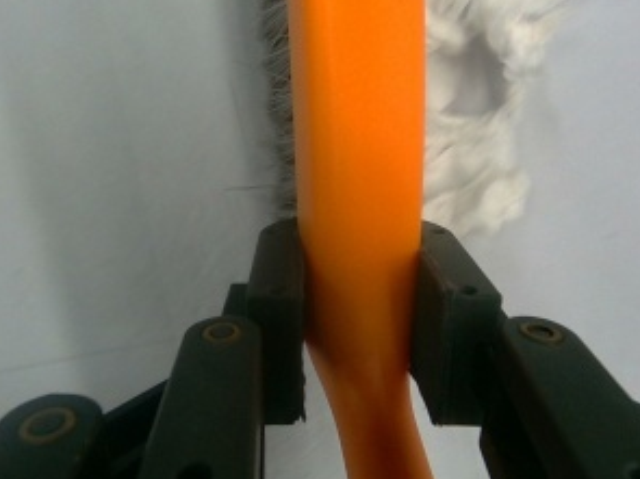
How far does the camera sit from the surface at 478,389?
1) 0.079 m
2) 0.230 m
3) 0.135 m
1) 0.079 m
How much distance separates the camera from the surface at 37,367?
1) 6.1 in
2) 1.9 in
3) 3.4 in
1) 6.1 in
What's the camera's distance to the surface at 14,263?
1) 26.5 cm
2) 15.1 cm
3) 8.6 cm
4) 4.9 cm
2) 15.1 cm
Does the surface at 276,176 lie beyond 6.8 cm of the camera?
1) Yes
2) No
1) Yes
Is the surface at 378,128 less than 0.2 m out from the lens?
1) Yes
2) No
1) Yes
